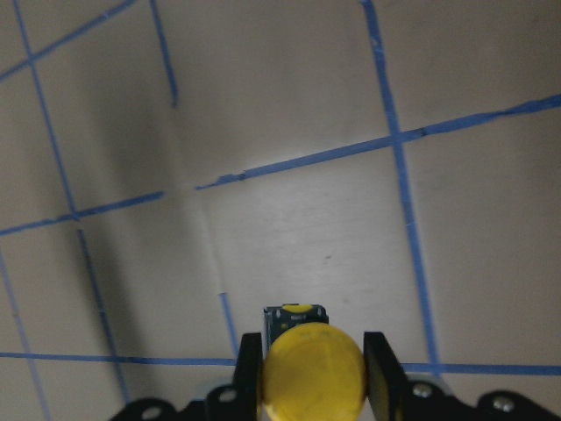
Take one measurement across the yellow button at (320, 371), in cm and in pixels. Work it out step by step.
Real size ≈ 3.5 cm
Edge pixels: (263, 371), (365, 371)
Size in pixels = 365 - 263 = 102 px
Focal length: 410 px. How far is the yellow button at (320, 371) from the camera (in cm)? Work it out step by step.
Depth = focal length · real size / size in pixels = 410 · 3.5 / 102 = 14.1 cm
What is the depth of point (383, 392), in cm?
12.8
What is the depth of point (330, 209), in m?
0.436
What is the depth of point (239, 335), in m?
0.529
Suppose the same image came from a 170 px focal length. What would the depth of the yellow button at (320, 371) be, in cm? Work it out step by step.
Depth = focal length · real size / size in pixels = 170 · 3.5 / 102 = 5.8 cm
